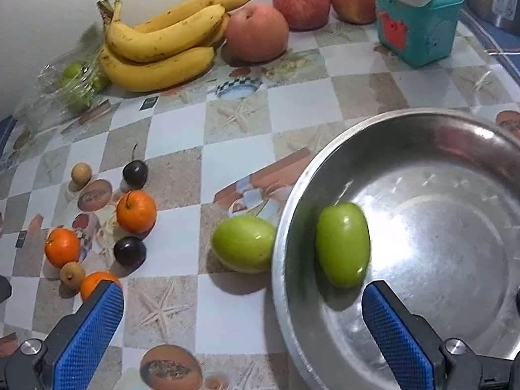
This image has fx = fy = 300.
- To tow the green fruit located at (342, 245) closer to the centre of the photo, which side of it should the rope be tied to, left or right?
- left
- To drag the steel bowl located at (465, 230) away from the centre of the photo, which way should it be pulled, left or right?
- right
